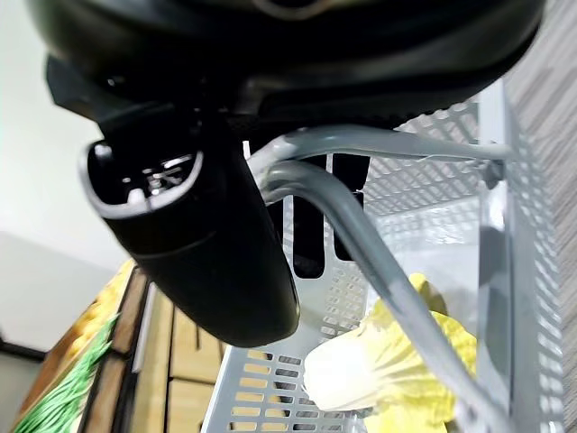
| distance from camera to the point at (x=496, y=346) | 13.3 cm |
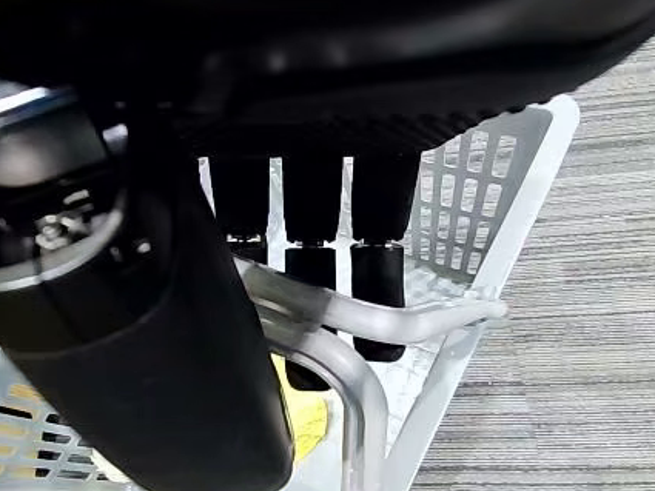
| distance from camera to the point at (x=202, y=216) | 6.7 cm |
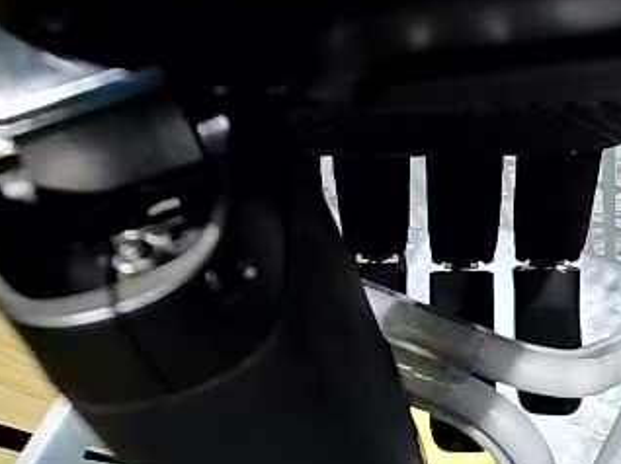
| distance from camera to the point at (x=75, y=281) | 6.6 cm |
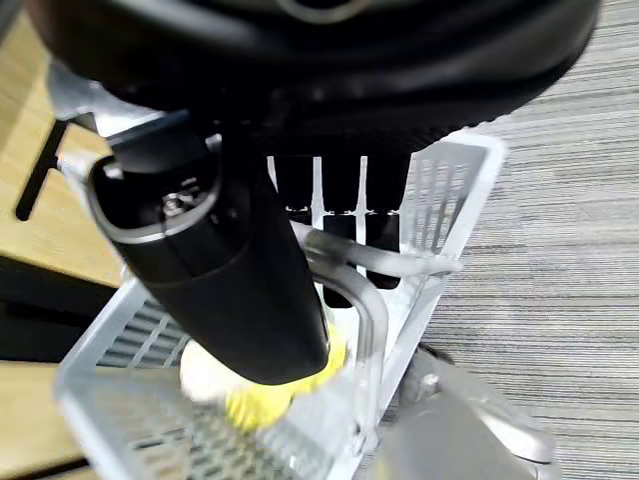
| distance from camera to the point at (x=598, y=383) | 49.7 cm |
